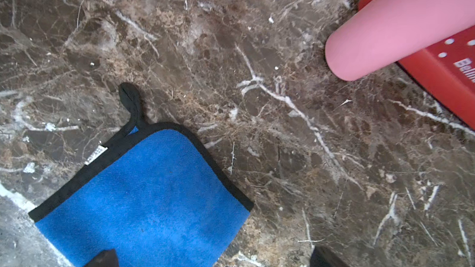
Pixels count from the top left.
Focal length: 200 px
[request] Sideways distance, fingertips to the blue cloth at (145, 209) (cm)? Positive means right.
[reply] -6.7
